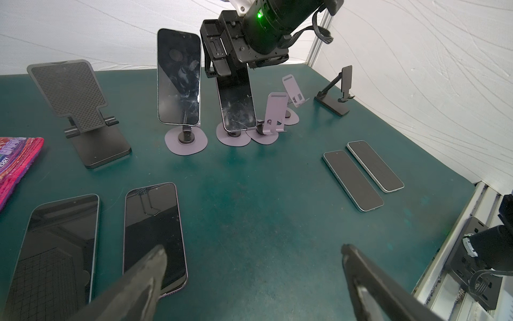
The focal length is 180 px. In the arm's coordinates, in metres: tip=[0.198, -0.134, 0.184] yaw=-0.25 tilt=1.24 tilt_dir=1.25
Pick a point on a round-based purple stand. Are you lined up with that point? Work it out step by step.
Round-based purple stand: at (241, 141)
Spot straight below the gripper: (220, 306)
Error right in the image ≈ 0.016 m
Error up in the image ≈ 0.284 m
Image right, in the arm's axes = (cos(yaw), sin(yaw)) = (cos(-0.25), sin(-0.25)) = (0.969, -0.247)
Image up, in the arm's axes = (-sin(yaw), cos(yaw)) = (0.247, 0.969)
Move = error right × image right + error up × image up = 0.016 × (0.969, -0.247) + 0.284 × (0.247, 0.969) = (0.086, 0.271) m
Goal = tip + move = (0.198, -0.134) + (0.086, 0.271) = (0.284, 0.137) m
Distance to move = √(0.086² + 0.271²) = 0.284 m
Lined up (within 0.02 m)? 0.284 ≥ 0.02, so no
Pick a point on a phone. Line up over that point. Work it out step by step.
Phone: at (152, 211)
Spot straight below the gripper: (220, 306)
Error right in the image ≈ -0.114 m
Error up in the image ≈ 0.104 m
Image right, in the arm's axes = (cos(yaw), sin(yaw)) = (cos(-0.25), sin(-0.25)) = (0.969, -0.247)
Image up, in the arm's axes = (-sin(yaw), cos(yaw)) = (0.247, 0.969)
Move = error right × image right + error up × image up = -0.114 × (0.969, -0.247) + 0.104 × (0.247, 0.969) = (-0.085, 0.129) m
Goal = tip + move = (0.198, -0.134) + (-0.085, 0.129) = (0.113, -0.005) m
Distance to move = √((-0.085)² + 0.129²) = 0.154 m
Lined up already (within 0.02 m)? 0.154 ≥ 0.02, so no
